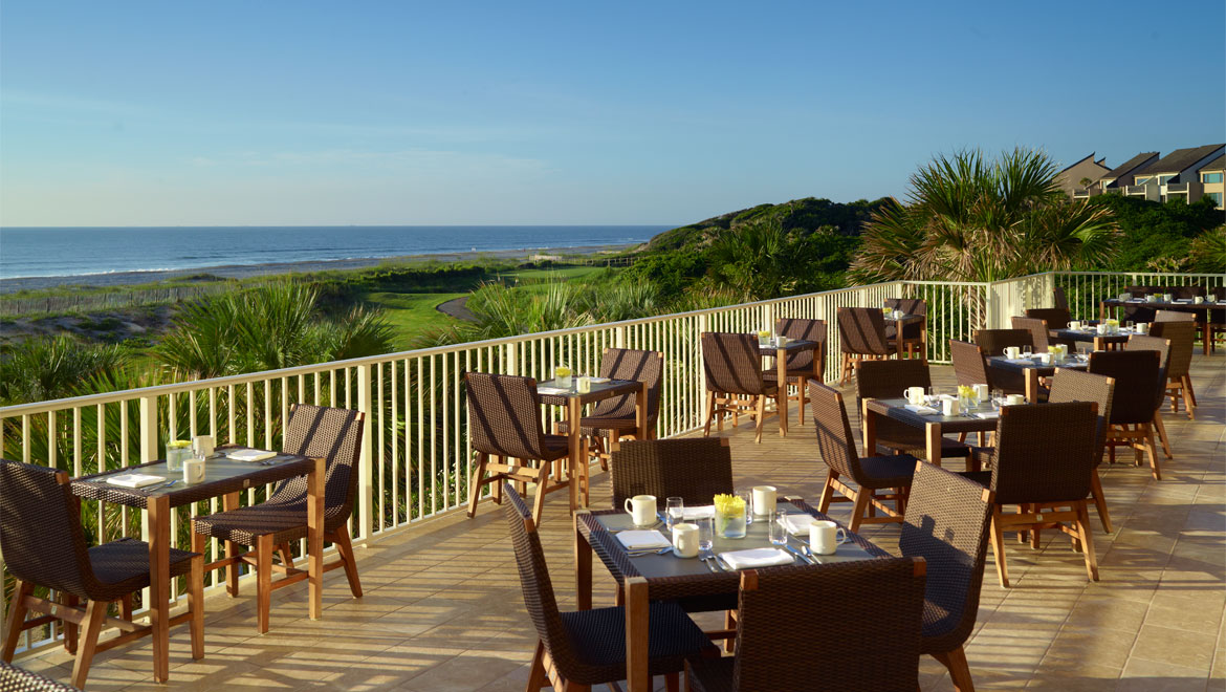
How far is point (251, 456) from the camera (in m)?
4.37
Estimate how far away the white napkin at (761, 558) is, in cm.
299.8
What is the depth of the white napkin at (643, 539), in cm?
318.9
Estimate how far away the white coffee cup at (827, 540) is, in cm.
306.6
